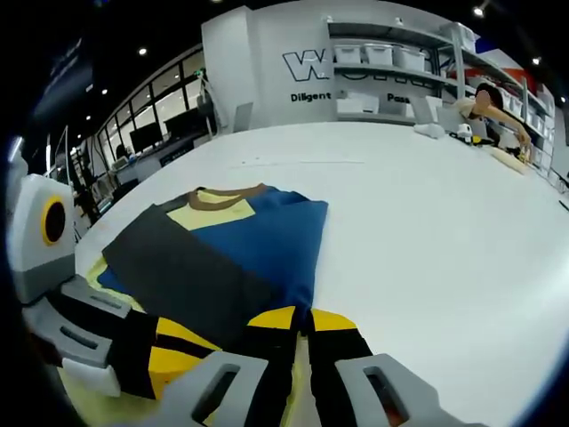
lens-to-point at (264, 80) distance	1987 millimetres
foreground pick, the point at (439, 161) vs the point at (298, 276)	the point at (298, 276)
the point at (257, 103) vs the point at (205, 216) depth delta	1803 millimetres
